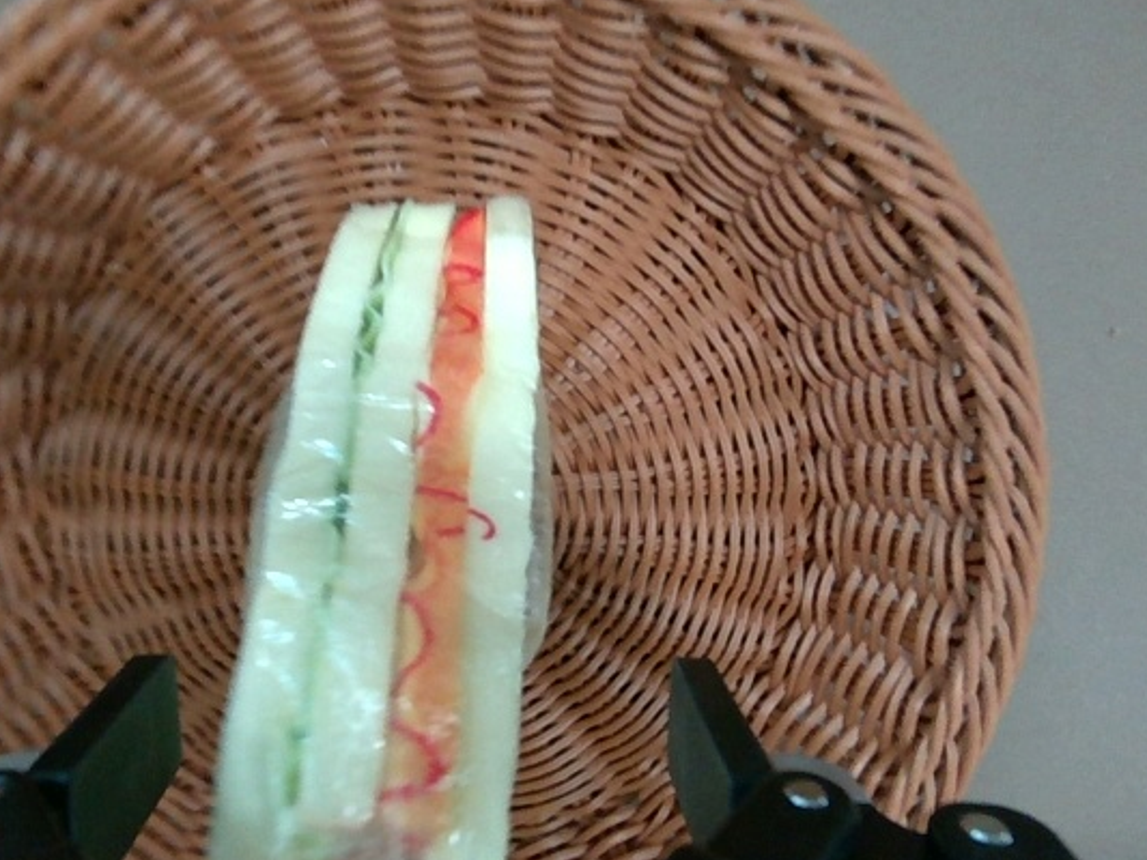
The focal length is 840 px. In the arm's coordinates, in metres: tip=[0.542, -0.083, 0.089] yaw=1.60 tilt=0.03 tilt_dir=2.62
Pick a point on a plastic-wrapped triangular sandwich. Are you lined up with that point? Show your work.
Plastic-wrapped triangular sandwich: at (390, 566)
Spot straight below the gripper: (430, 671)
Error right in the picture ≈ -0.005 m
Error up in the picture ≈ 0.027 m
Picture right, in the arm's axes = (cos(yaw), sin(yaw)) = (cos(1.60), sin(1.60)) = (-0.029, 1.000)
Picture up, in the arm's axes = (-sin(yaw), cos(yaw)) = (-1.000, -0.029)
Move = error right · picture right + error up · picture up = -0.005 · (-0.029, 1.000) + 0.027 · (-1.000, -0.029) = (-0.027, -0.006) m
Goal = tip + move = (0.542, -0.083) + (-0.027, -0.006) = (0.515, -0.089) m
Length of the move = √((-0.027)² + (-0.006)²) = 0.028 m
Lined up (within 0.02 m)? 0.028 ≥ 0.02, so no
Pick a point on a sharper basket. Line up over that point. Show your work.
Sharper basket: at (788, 308)
Spot straight below the gripper: (430, 671)
Error right in the picture ≈ 0.094 m
Error up in the picture ≈ 0.067 m
Picture right, in the arm's axes = (cos(yaw), sin(yaw)) = (cos(1.60), sin(1.60)) = (-0.029, 1.000)
Picture up, in the arm's axes = (-sin(yaw), cos(yaw)) = (-1.000, -0.029)
Move = error right · picture right + error up · picture up = 0.094 · (-0.029, 1.000) + 0.067 · (-1.000, -0.029) = (-0.070, 0.092) m
Goal = tip + move = (0.542, -0.083) + (-0.070, 0.092) = (0.472, 0.009) m
Length of the move = √((-0.070)² + 0.092²) = 0.116 m
Lined up already (within 0.02 m)? 0.116 ≥ 0.02, so no
